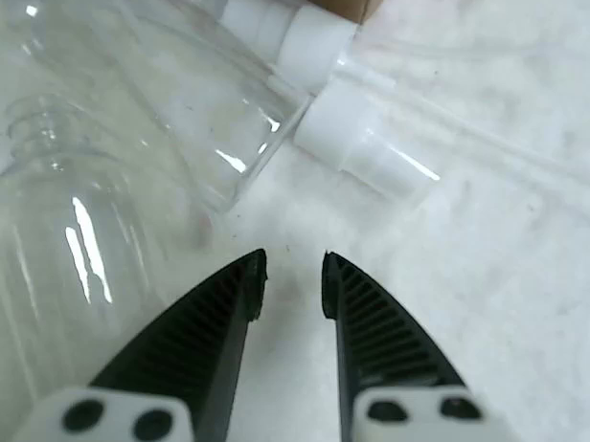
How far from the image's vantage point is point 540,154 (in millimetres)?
139

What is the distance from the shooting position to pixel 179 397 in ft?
0.258

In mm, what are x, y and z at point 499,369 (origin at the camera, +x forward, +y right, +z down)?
(135, 64, 47)

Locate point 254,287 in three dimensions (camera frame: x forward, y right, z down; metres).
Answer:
(0.121, -0.011, 0.019)

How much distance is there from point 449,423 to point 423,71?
4.30 inches

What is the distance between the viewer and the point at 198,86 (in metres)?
0.142

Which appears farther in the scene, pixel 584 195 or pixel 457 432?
pixel 584 195

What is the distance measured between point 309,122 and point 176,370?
7.5cm

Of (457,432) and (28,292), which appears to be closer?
(457,432)

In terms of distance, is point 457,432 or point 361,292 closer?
point 457,432

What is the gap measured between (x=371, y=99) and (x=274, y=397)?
102 mm

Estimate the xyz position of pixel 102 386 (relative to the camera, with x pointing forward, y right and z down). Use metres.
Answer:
(0.080, -0.035, 0.030)

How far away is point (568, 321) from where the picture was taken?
0.135m

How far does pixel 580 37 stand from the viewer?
14.0 cm

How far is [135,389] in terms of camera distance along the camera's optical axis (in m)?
0.080

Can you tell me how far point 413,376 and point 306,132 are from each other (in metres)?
0.073

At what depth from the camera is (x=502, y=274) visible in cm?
13.7

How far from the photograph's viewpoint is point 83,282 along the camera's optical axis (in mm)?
146

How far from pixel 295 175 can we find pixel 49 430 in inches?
3.83

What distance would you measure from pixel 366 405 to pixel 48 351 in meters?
0.119

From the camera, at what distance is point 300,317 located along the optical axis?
0.140 m
